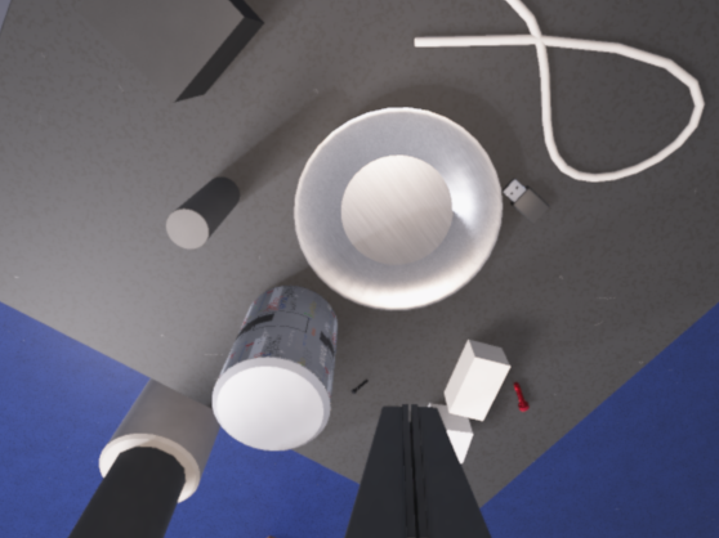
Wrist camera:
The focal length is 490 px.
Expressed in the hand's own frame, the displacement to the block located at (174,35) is 12 cm to the left, 9 cm up and 19 cm forward.
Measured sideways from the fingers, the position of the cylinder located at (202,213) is 11 cm to the left.
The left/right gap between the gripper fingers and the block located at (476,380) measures 7 cm to the right.
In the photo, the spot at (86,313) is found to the left of the gripper.
